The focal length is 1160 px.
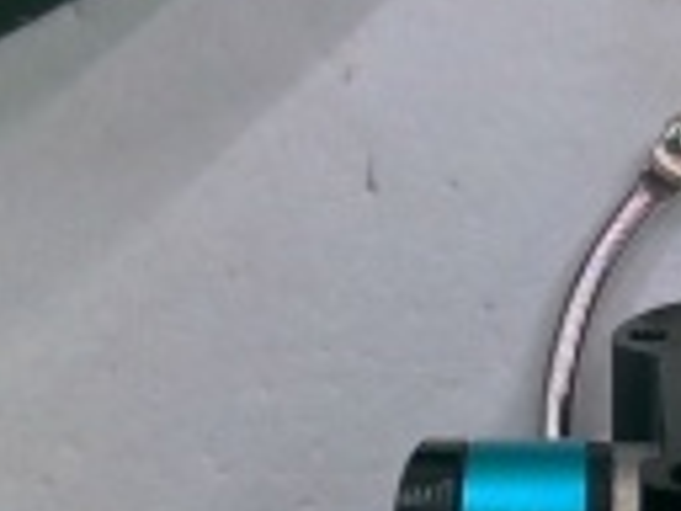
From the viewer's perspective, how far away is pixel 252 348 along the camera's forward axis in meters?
0.117

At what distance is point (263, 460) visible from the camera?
112 millimetres

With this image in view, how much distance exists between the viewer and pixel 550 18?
131 mm

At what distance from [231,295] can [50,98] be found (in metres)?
0.029

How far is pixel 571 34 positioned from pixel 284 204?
0.037 m

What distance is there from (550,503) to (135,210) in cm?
6.1

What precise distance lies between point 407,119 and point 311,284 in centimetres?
2.1

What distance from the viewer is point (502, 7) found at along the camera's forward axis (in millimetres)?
132

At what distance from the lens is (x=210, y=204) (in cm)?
12.4

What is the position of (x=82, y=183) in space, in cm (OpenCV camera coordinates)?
(-2.5, -0.7, 12.6)

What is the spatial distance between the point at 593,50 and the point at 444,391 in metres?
0.043

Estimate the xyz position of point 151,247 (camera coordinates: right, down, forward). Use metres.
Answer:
(-0.018, 0.000, 0.122)

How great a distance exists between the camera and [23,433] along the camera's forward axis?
115mm

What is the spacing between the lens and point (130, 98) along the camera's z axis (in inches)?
5.12

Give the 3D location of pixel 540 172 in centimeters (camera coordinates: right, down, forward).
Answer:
(2.1, -0.9, 12.3)

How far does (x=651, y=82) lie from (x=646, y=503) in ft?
0.213

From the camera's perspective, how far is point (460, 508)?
0.260ft

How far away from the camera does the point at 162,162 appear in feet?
0.416
